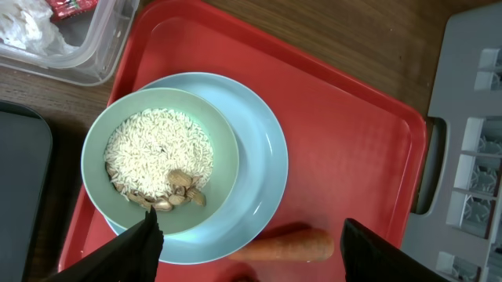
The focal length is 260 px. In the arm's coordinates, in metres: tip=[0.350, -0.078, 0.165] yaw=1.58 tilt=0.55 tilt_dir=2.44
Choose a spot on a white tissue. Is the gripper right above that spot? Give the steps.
White tissue: at (30, 34)
Going straight down, the gripper lands at: (189, 169)
Offset right in the image ≈ -0.114 m
Offset up in the image ≈ 0.106 m
Image right, in the arm's axes = (cos(yaw), sin(yaw)) = (cos(1.58), sin(1.58)) = (-0.009, 1.000)
Image up, in the arm's axes = (-sin(yaw), cos(yaw)) = (-1.000, -0.009)
Move = offset right * image right + offset up * image up = -0.114 * (-0.009, 1.000) + 0.106 * (-1.000, -0.009) = (-0.105, -0.115) m
Goal = tip + move = (0.350, -0.078) + (-0.105, -0.115) = (0.245, -0.193) m
Length of the move = sqrt((-0.105)^2 + (-0.115)^2) = 0.156 m
Lined up (within 0.02 m)? 0.156 >= 0.02, so no
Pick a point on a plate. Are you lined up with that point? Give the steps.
Plate: at (192, 247)
Going straight down, the gripper lands at: (189, 169)
Offset right in the image ≈ 0.004 m
Offset up in the image ≈ -0.082 m
Image right, in the arm's axes = (cos(yaw), sin(yaw)) = (cos(1.58), sin(1.58)) = (-0.009, 1.000)
Image up, in the arm's axes = (-sin(yaw), cos(yaw)) = (-1.000, -0.009)
Move = offset right * image right + offset up * image up = 0.004 * (-0.009, 1.000) + (-0.082) * (-1.000, -0.009) = (0.082, 0.005) m
Goal = tip + move = (0.350, -0.078) + (0.082, 0.005) = (0.432, -0.073) m
Length of the move = sqrt(0.082^2 + 0.005^2) = 0.082 m
Lined up (within 0.02 m)? 0.082 >= 0.02, so no
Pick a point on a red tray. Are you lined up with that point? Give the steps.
Red tray: at (354, 131)
Going straight down, the gripper lands at: (189, 169)
Offset right in the image ≈ 0.217 m
Offset up in the image ≈ 0.036 m
Image right, in the arm's axes = (cos(yaw), sin(yaw)) = (cos(1.58), sin(1.58)) = (-0.009, 1.000)
Image up, in the arm's axes = (-sin(yaw), cos(yaw)) = (-1.000, -0.009)
Move = offset right * image right + offset up * image up = 0.217 * (-0.009, 1.000) + 0.036 * (-1.000, -0.009) = (-0.038, 0.217) m
Goal = tip + move = (0.350, -0.078) + (-0.038, 0.217) = (0.312, 0.139) m
Length of the move = sqrt((-0.038)^2 + 0.217^2) = 0.220 m
Lined up (within 0.02 m)? 0.220 >= 0.02, so no
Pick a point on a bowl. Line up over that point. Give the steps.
Bowl: at (178, 220)
Going straight down, the gripper lands at: (189, 169)
Offset right in the image ≈ -0.012 m
Offset up in the image ≈ -0.041 m
Image right, in the arm's axes = (cos(yaw), sin(yaw)) = (cos(1.58), sin(1.58)) = (-0.009, 1.000)
Image up, in the arm's axes = (-sin(yaw), cos(yaw)) = (-1.000, -0.009)
Move = offset right * image right + offset up * image up = -0.012 * (-0.009, 1.000) + (-0.041) * (-1.000, -0.009) = (0.041, -0.012) m
Goal = tip + move = (0.350, -0.078) + (0.041, -0.012) = (0.391, -0.090) m
Length of the move = sqrt(0.041^2 + (-0.012)^2) = 0.043 m
Lined up already (within 0.02 m)? 0.043 >= 0.02, so no
